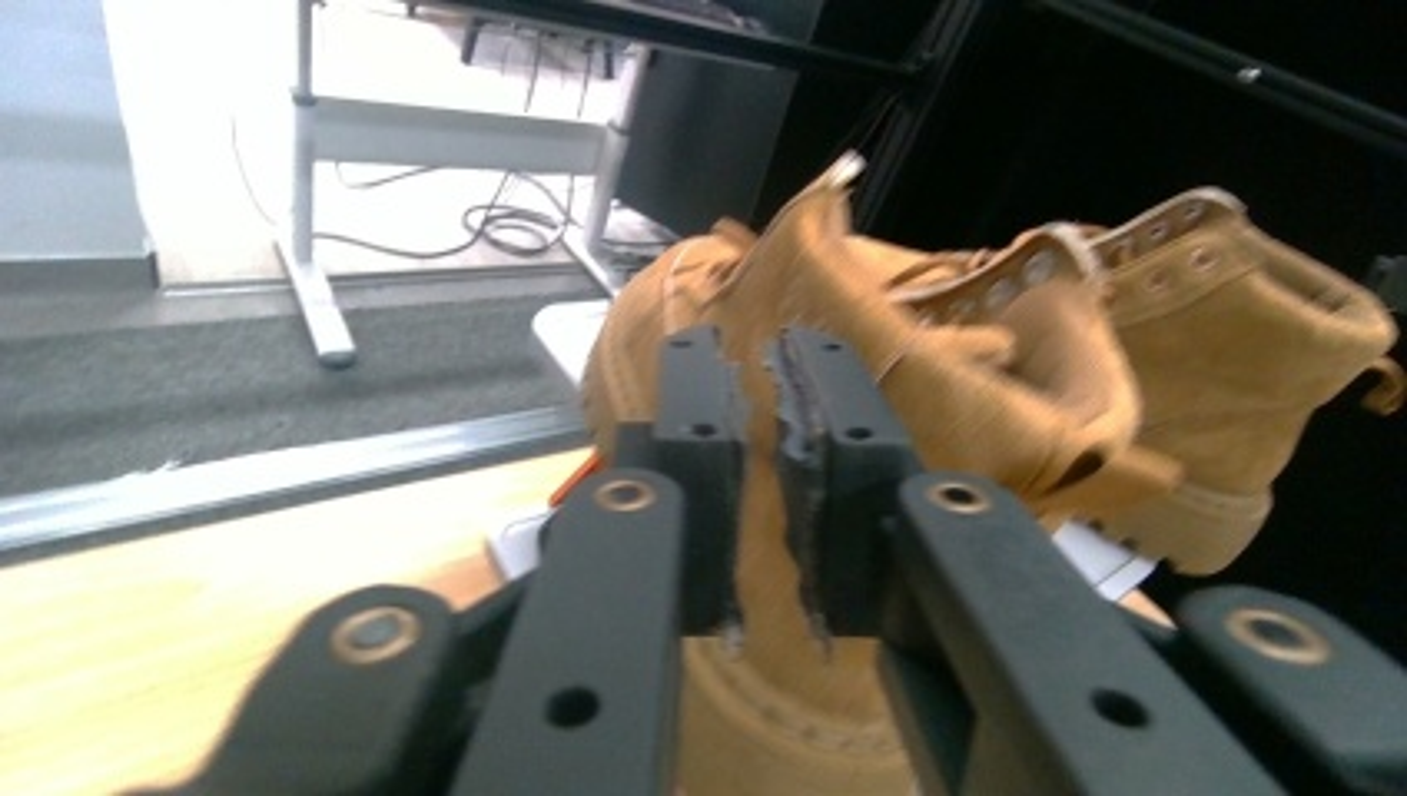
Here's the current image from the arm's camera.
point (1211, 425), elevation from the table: 25.4 centimetres.
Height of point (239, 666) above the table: 0.0 centimetres.
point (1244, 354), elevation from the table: 28.9 centimetres.
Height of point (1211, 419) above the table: 25.6 centimetres.
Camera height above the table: 36.7 centimetres.
